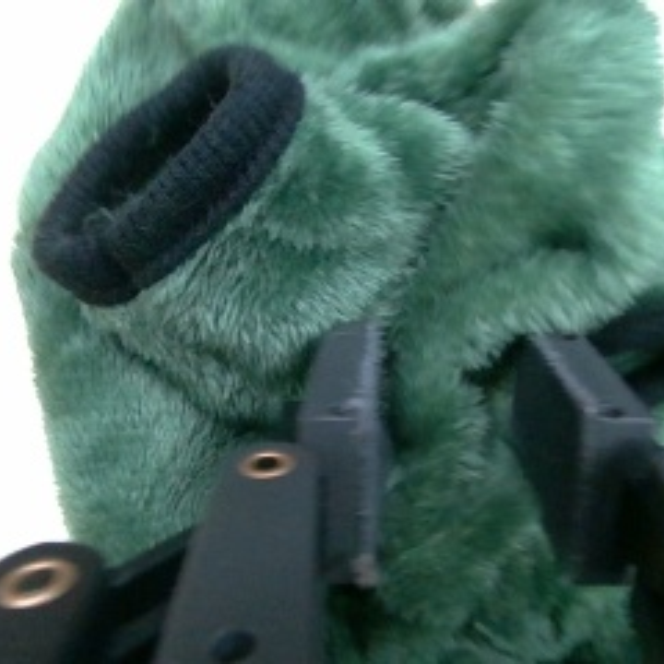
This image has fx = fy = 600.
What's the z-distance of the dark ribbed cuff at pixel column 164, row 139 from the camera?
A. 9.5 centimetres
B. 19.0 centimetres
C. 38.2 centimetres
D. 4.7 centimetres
A. 9.5 centimetres
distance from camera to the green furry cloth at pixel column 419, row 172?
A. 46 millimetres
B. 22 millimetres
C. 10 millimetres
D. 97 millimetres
D. 97 millimetres
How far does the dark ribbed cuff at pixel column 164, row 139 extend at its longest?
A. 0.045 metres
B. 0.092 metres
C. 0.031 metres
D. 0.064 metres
A. 0.045 metres
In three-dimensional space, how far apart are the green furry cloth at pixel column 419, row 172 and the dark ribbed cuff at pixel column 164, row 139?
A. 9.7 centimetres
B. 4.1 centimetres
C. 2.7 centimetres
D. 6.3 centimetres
B. 4.1 centimetres
